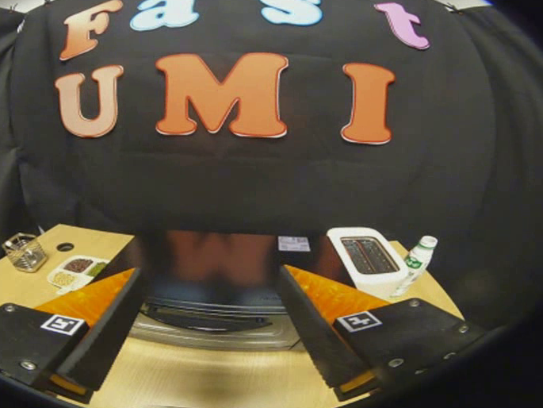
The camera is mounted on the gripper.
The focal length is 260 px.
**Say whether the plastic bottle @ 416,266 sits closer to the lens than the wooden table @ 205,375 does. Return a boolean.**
false

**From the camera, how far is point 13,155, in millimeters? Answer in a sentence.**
Along the camera's viewing axis, point 13,155 is 708 millimeters out.

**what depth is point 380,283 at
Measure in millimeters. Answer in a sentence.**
Point 380,283 appears at a camera distance of 465 millimeters.

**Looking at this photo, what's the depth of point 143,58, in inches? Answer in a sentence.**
In this image, the depth of point 143,58 is roughly 26.1 inches.

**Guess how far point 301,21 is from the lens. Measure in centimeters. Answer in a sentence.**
The range from the camera to point 301,21 is 64.6 centimeters.

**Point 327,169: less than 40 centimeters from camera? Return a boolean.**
false

